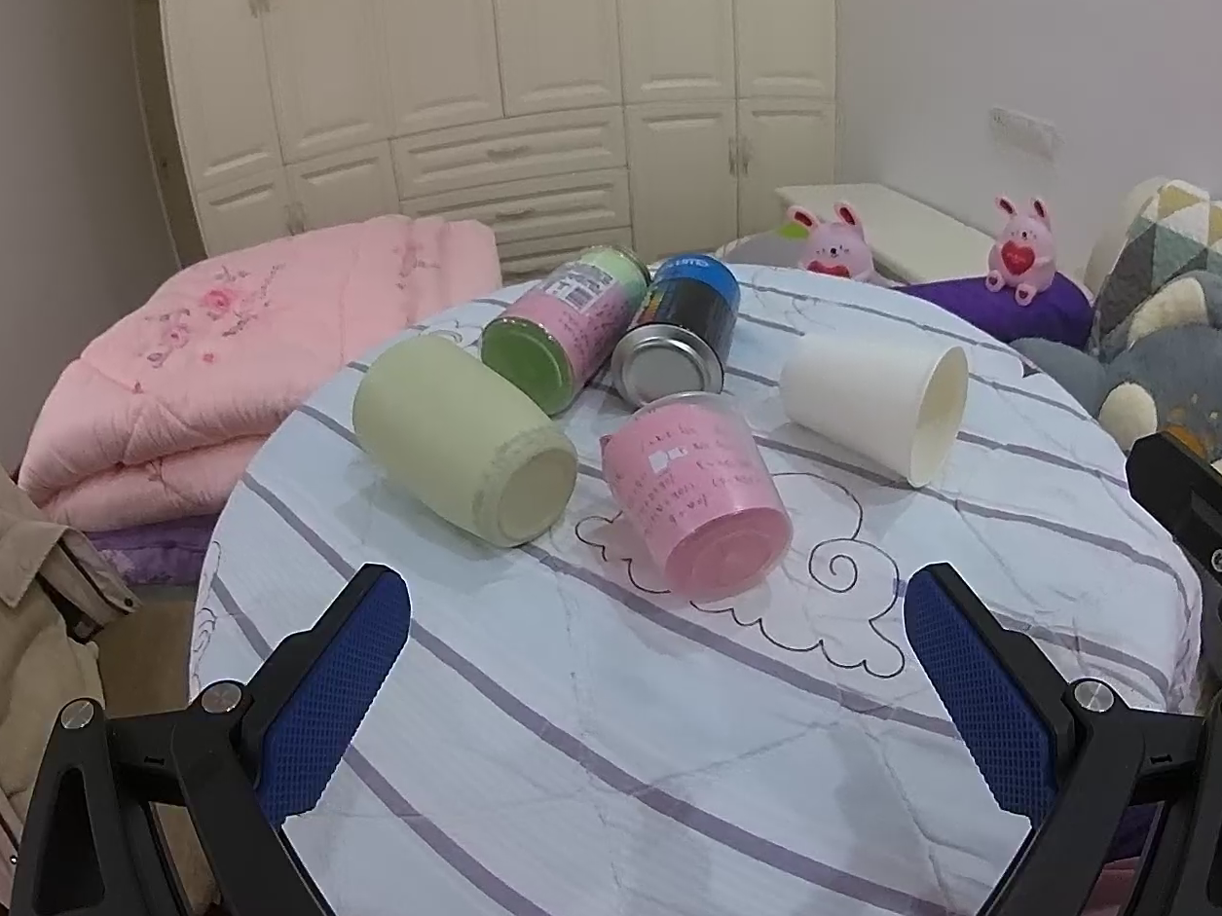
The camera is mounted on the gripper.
Q: Viewed in portrait after a clockwise quarter-turn, does the white paper cup lie toward the bottom or top?
A: bottom
Q: Gust hitting the white paper cup on its centre-facing side: would it move left or right in the photo?
A: right
